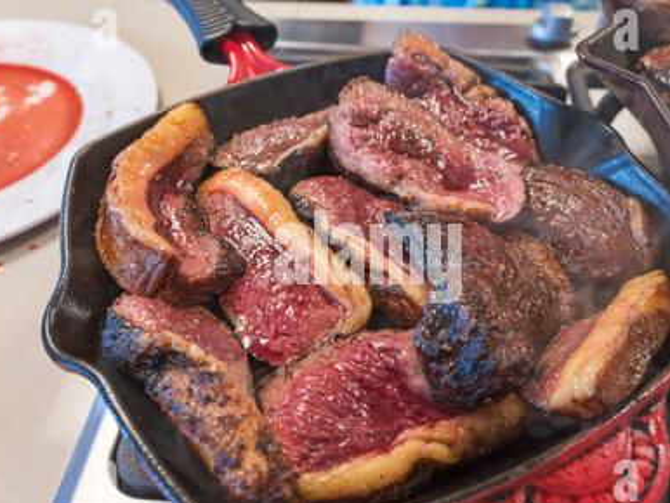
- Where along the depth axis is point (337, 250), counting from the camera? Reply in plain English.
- Estimated at 500 millimeters.
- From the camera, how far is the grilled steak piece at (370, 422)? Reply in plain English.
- Depth: 453 millimeters.
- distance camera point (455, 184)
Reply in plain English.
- Maybe 537 millimeters.
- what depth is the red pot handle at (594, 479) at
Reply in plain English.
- Maybe 460 millimeters.
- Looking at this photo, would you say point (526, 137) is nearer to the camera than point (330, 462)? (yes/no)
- no
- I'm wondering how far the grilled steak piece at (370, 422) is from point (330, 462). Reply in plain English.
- Looks like 25 millimeters.
